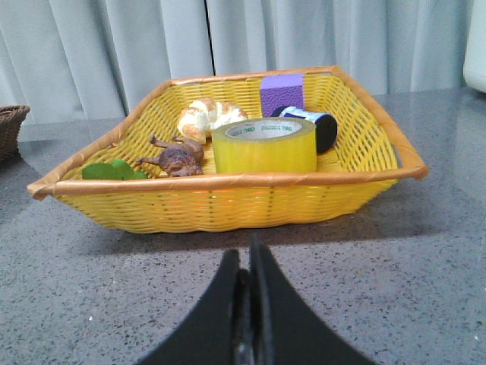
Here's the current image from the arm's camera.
my fingertips and the tape at (x=263, y=145), less than 33 centimeters apart? Yep
how far is the black cylinder at (x=326, y=133) in front of gripper along the direction its pointing
In cm, please. Roughly is fine. About 34 centimeters
How far should the end effector advance along its axis to be level with the purple block at (x=282, y=93)? In cm, please. Roughly is fine. About 43 centimeters
How much does the wrist need to advance for the fingertips to be even with the croissant at (x=209, y=115)? In cm, please. Roughly is fine. About 41 centimeters
What's the remaining forward stroke to the yellow basket at (x=228, y=201)? In cm, please. Roughly is fine. About 15 centimeters
